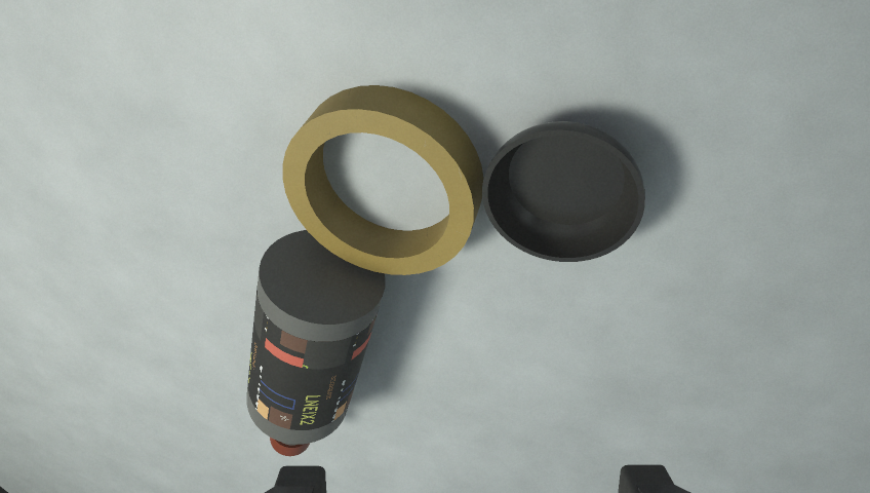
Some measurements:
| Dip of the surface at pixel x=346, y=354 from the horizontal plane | 52° |
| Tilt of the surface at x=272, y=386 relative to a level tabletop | 14° |
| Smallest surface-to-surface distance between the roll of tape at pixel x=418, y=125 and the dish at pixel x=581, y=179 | 0.5 cm |
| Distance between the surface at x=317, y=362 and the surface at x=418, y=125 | 14.4 cm |
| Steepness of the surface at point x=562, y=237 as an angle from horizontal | 61° |
